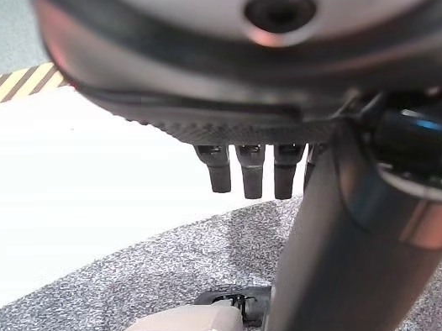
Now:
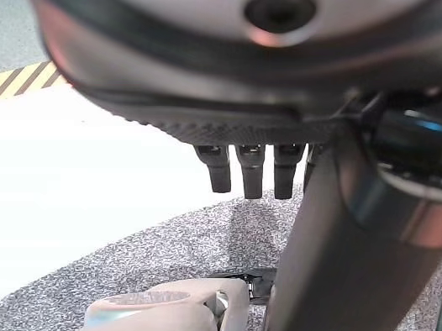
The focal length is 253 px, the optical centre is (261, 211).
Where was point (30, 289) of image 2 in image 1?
[13, 308]
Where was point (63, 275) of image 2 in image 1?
[47, 293]
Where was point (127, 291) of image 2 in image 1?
[114, 311]
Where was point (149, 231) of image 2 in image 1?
[139, 246]
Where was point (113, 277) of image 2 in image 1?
[99, 296]
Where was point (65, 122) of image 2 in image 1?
[53, 130]
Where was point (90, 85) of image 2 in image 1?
on the gripper
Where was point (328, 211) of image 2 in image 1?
on the gripper
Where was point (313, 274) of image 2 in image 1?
on the gripper
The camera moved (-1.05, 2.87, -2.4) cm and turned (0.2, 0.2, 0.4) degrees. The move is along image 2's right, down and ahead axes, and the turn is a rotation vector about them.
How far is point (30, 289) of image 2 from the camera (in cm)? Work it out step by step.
Same point in image 1: (13, 308)
Lens distortion: small
Without the rotation = (13, 308) rotated by (-0.2, -0.2, -0.4) degrees = (12, 311)
Shift in y = 311 - 289 = 22 px
Pixels from centre = 311 - 211 = 100 px
Depth = (focal length * move down - pixels from centre * move ahead) / shift = (253 * 2.87 - 100 * (-2.4)) / 22 = (726.11 - (-240)) / 22 = 966.11 / 22 = 43.9 cm
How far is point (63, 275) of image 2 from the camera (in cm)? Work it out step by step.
Same point in image 1: (47, 293)
Lens distortion: small
Without the rotation = (47, 293) rotated by (-0.2, -0.2, -0.4) degrees = (46, 296)
Shift in y = 296 - 275 = 21 px
Pixels from centre = 296 - 211 = 85 px
Depth = (focal length * move down - pixels from centre * move ahead) / shift = (253 * 2.87 - 85 * (-2.4)) / 21 = (726.11 - (-204)) / 21 = 930.11 / 21 = 44.3 cm
